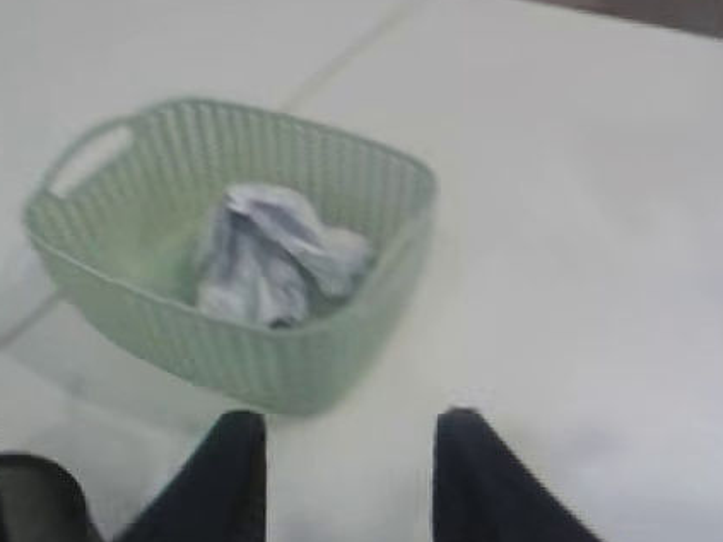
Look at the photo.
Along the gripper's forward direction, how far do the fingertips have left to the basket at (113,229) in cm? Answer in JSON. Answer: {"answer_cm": 39.5}
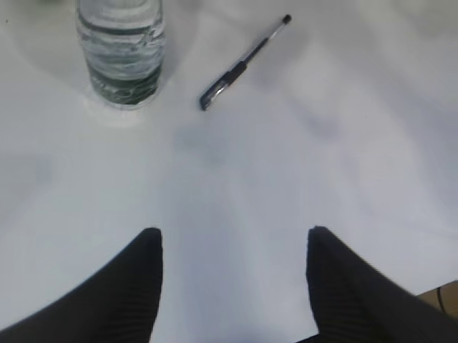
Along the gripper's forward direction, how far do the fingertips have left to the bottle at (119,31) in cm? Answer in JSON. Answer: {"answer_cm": 13.2}
